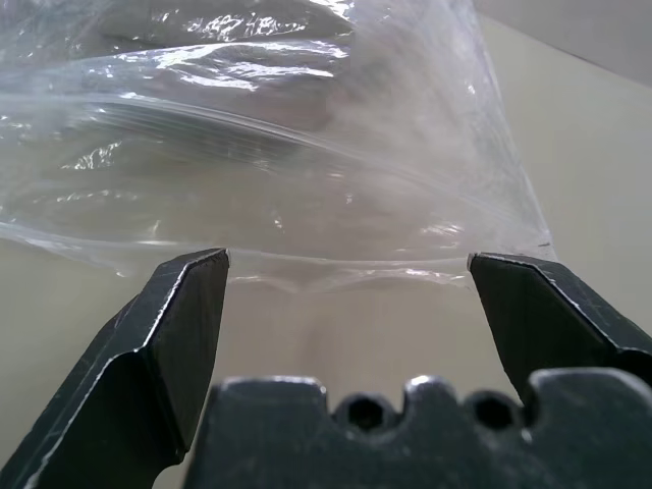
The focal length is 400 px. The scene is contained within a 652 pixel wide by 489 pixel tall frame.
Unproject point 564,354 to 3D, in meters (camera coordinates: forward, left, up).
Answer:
(0.067, -0.041, -0.018)

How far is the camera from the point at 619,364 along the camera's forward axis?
0.190 ft

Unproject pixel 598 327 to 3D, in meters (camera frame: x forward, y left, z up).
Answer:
(0.061, -0.043, -0.013)

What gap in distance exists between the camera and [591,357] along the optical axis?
0.061 meters

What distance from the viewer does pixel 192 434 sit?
0.220 feet

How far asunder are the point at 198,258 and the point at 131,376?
0.098ft

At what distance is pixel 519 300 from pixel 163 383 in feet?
0.219

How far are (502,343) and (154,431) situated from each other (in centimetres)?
7.1

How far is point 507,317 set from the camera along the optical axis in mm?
84

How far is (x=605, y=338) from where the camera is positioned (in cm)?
6.0

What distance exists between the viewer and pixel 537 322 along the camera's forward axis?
74 mm

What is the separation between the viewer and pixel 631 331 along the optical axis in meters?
0.061

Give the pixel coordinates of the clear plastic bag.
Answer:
[305,152]

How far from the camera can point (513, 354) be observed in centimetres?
8.3

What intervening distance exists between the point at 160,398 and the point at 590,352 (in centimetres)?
6.7
